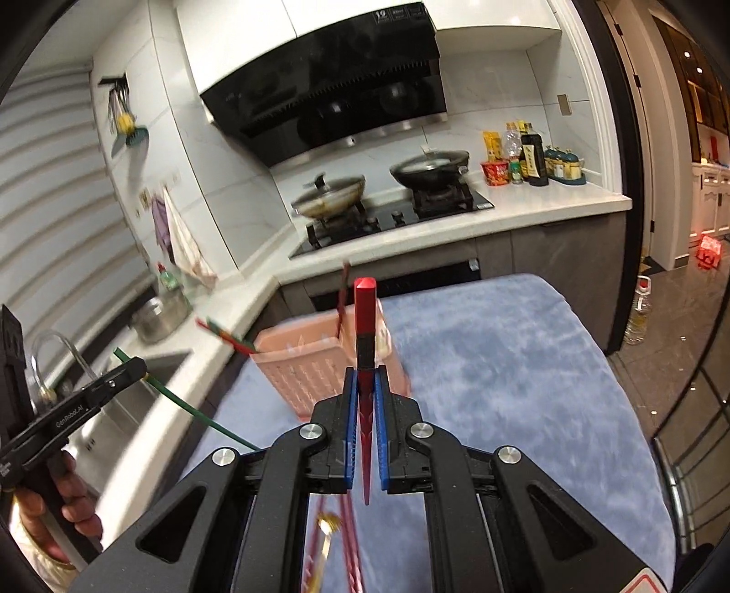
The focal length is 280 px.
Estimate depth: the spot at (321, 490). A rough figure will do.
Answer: 7 centimetres.
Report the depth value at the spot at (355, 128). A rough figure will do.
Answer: It's roughly 107 centimetres from the lens.
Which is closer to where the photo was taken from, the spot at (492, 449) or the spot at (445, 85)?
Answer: The spot at (492, 449), by the look of it.
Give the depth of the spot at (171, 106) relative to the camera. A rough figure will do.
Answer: It's roughly 62 centimetres from the lens.
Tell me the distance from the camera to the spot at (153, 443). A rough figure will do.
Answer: Estimated at 39 centimetres.
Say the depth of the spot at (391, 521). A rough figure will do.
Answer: Maybe 24 centimetres.
